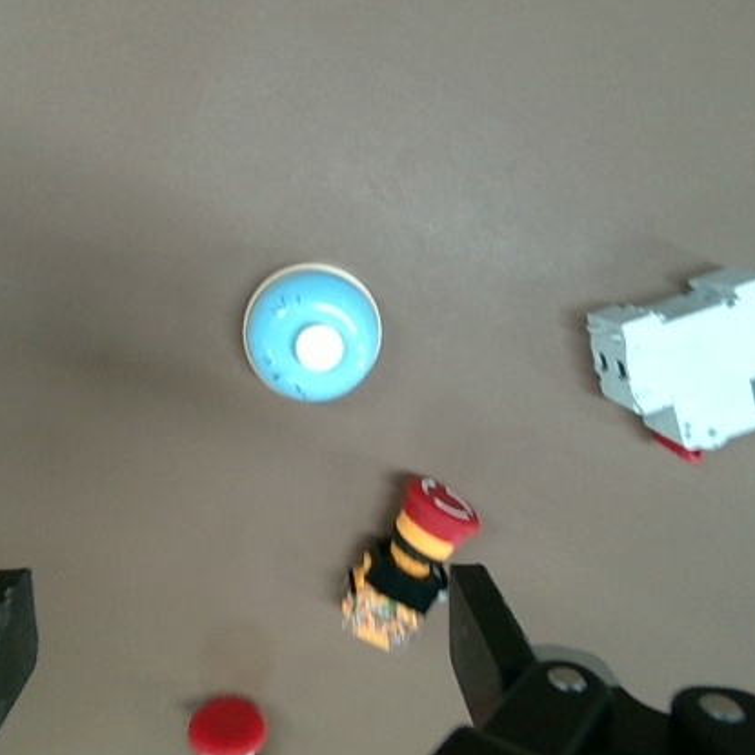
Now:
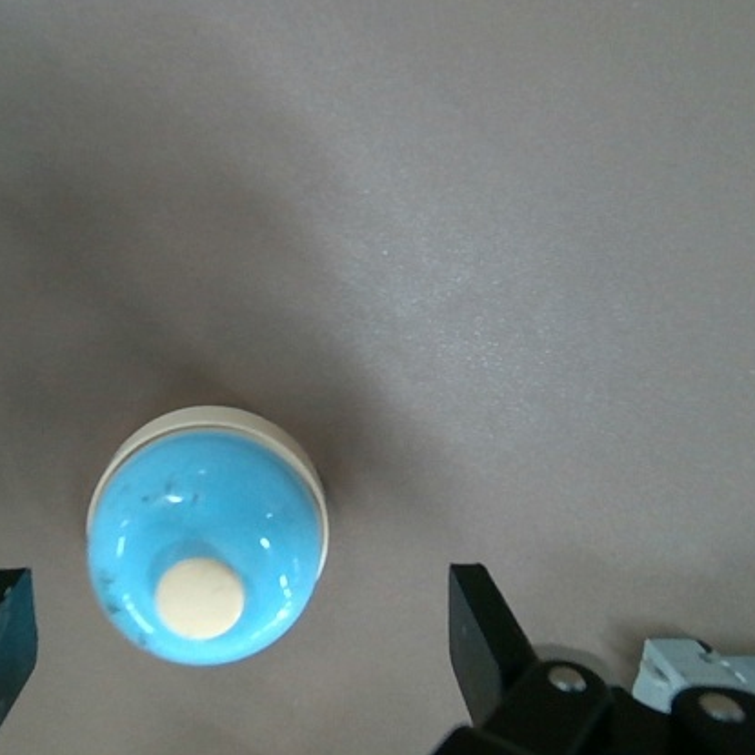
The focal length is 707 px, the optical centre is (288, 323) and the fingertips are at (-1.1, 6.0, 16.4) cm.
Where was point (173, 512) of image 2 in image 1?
[292, 313]
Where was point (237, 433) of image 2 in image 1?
[310, 269]
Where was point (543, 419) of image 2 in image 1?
[475, 204]
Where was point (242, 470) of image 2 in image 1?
[321, 285]
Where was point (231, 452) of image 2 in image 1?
[312, 278]
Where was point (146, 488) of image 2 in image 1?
[273, 307]
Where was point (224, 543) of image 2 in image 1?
[323, 319]
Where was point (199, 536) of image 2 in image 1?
[310, 319]
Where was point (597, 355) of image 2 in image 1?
[494, 160]
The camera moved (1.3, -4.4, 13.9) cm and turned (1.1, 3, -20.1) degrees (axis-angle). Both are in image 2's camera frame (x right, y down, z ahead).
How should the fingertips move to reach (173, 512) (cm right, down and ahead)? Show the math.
In image 1: (292, 313)
Lens distortion: small
With the camera's turn undone = (292, 313) rotated by (-1.1, -3, 20.1) degrees = (257, 322)
Parallax in y = 322 − 512 = -190 px
Pixels from centre = 322 − 323 = -1 px
Depth = (focal length × move down − pixels from centre × move ahead) ÷ parallax = (707 × (-4.4) − (-1) × 13.9) ÷ (-190) = (-3110.8 − (-13.9)) ÷ (-190) = -3096.9 ÷ (-190) = 16.3 cm
Right of the camera = (x − centre x) × depth ÷ focal length = (173 − 288) × 16.3 ÷ 707 = -2.7 cm
Down from the camera = (y − centre y) × depth ÷ focal length = (512 − 323) × 16.3 ÷ 707 = 4.4 cm
From the fingertips = (right, down, depth) − fingertips = (-2.7, 4.4, 16.3) − (-1.1, 6.0, 16.4) = (-1.6, -1.6, -0.1) cm
Would closing now pinch that exact spot? maybe
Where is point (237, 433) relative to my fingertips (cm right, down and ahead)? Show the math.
In image 1: (310, 269)
Lens distortion: small
With the camera's turn undone = (310, 269) rotated by (-1.1, -3, 20.1) degrees = (289, 287)
Parallax in y = 287 − 433 = -146 px
Pixels from centre = 287 − 323 = -36 px
Depth = (focal length × move down − pixels from centre × move ahead) ÷ parallax = (707 × (-4.4) − (-36) × 13.9) ÷ (-146) = (-3110.8 − (-500.4)) ÷ (-146) = -2610.4 ÷ (-146) = 17.9 cm
Right of the camera = (x − centre x) × depth ÷ focal length = (237 − 288) × 17.9 ÷ 707 = -1.3 cm
Down from the camera = (y − centre y) × depth ÷ focal length = (433 − 323) × 17.9 ÷ 707 = 2.8 cm
From the fingertips = (right, down, depth) − fingertips = (-1.3, 2.8, 17.9) − (-1.1, 6.0, 16.4) = (-0.2, -3.2, 1.5) cm
Would closing now pinch that exact spot? no
